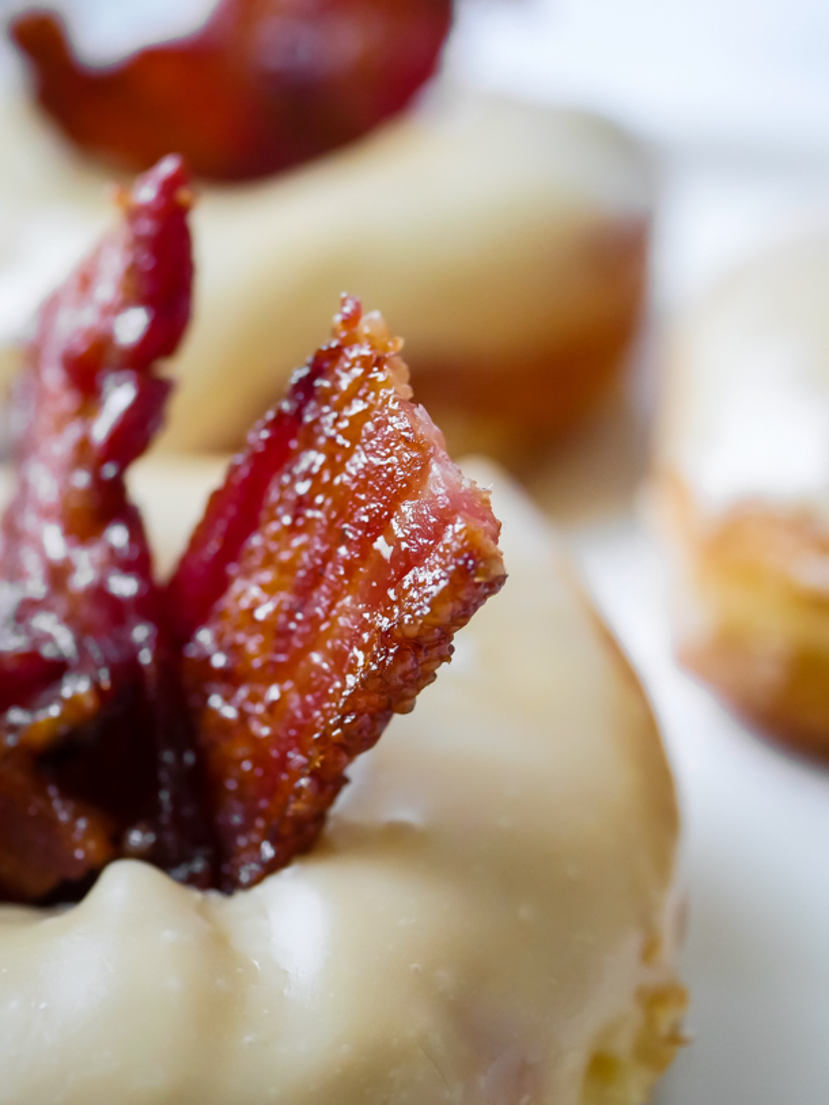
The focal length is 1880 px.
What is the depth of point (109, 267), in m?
0.156
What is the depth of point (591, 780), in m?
0.152
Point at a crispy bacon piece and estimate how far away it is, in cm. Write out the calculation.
Position in the image: (325, 593)
Edge pixels: (235, 886), (394, 340)
Apparent span = sqrt((394 - 235)**2 + (886 - 340)**2) = 569 px
Real span ~ 4.2 cm
Depth = focal length * real span / apparent span = 1880 * 4.2 / 569 = 13.9 cm
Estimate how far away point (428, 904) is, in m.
0.138
